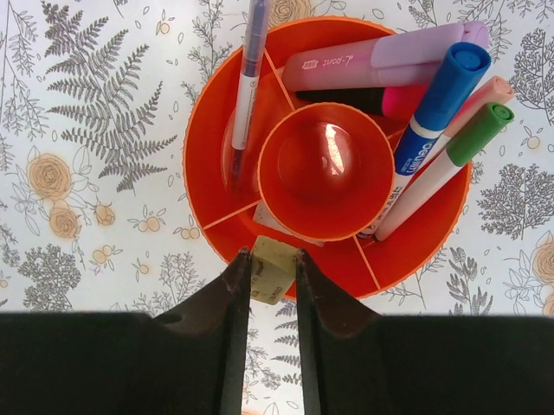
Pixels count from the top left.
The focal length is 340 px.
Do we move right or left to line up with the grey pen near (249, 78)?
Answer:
left
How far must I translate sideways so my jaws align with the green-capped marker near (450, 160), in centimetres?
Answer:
8.6 centimeters to the right
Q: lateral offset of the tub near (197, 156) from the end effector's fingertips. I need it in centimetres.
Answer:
4.4 centimeters to the left
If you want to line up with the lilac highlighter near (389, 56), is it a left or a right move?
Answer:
right
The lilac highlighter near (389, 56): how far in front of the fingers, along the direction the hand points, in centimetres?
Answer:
6.7 centimeters
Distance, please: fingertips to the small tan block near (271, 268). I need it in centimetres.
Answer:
0.6 centimeters
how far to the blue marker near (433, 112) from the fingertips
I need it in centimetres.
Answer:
8.7 centimeters
